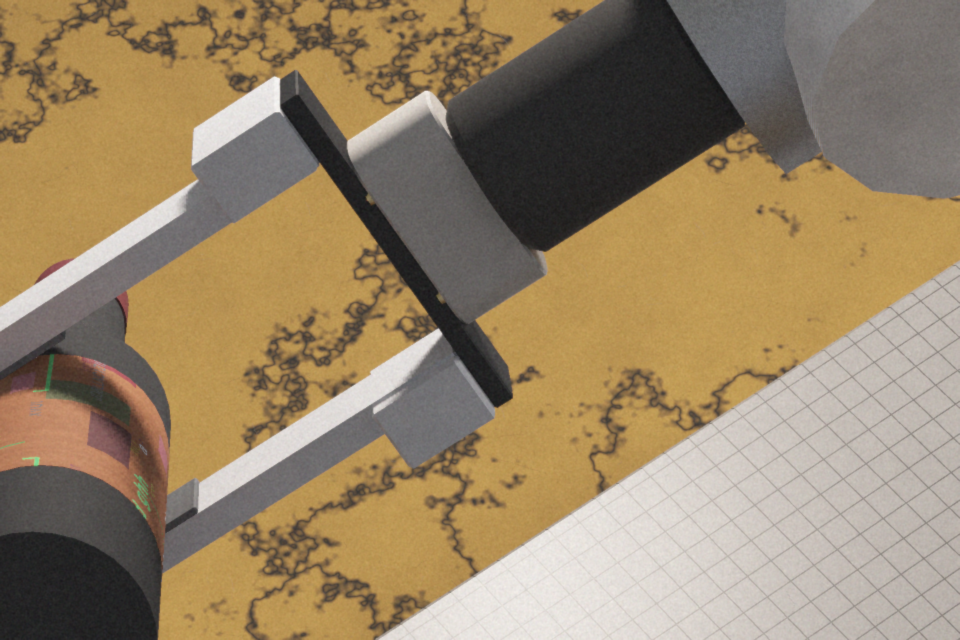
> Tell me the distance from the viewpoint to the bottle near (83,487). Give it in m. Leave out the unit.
0.90
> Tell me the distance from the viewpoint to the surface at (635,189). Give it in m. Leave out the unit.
0.95
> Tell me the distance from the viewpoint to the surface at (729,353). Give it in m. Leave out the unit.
2.30
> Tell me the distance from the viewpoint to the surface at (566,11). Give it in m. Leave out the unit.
2.48
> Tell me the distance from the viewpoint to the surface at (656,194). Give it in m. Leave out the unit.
2.38
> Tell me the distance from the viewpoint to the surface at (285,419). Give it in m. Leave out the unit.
2.27
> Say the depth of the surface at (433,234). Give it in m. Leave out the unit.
0.96
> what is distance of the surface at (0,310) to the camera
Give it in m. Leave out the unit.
0.98
